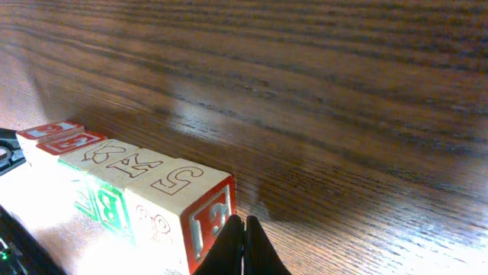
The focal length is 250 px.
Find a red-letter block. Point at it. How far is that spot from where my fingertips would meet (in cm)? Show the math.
Where the fingertips would meet: at (241, 227), depth ≈ 9.5 cm
Red-letter block: at (180, 202), depth ≈ 8.5 cm
Forward = object depth - fingertip depth = 8.5 - 9.5 = -1.0 cm
Right of the fingertips ≈ -2.1 cm
Down from the fingertips ≈ -1.2 cm
Total distance = sqrt(forward^2 + right^2 + down^2) = sqrt((-1.0)^2 + (-2.1)^2 + (-1.2)^2) = 2.6 cm
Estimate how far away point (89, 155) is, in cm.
12.3
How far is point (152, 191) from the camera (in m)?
0.092
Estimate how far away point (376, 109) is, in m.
0.065
